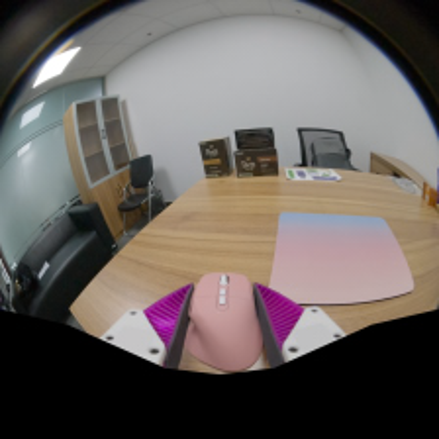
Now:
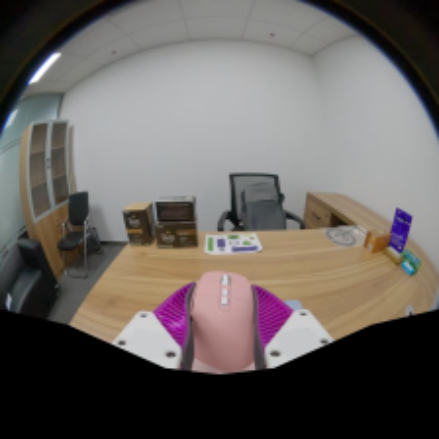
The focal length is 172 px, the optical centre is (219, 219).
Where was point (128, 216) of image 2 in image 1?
[205, 147]
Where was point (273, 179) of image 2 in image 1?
[338, 135]
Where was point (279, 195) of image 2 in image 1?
[346, 150]
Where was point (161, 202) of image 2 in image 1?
[240, 130]
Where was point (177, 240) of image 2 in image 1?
[257, 167]
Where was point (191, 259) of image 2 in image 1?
[273, 183]
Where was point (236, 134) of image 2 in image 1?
[297, 93]
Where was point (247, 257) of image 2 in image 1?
[328, 184]
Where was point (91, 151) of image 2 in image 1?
[150, 118]
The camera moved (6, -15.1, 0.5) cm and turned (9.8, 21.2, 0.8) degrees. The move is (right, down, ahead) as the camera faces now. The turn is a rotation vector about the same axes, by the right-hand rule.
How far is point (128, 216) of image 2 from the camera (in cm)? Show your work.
Match in image 1: (205, 147)
Lens distortion: too large to triangulate
Estimated depth ≈ 56.3 cm
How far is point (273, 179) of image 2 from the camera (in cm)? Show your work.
Match in image 1: (338, 135)
Lens distortion: too large to triangulate
Estimated depth ≈ 143.5 cm
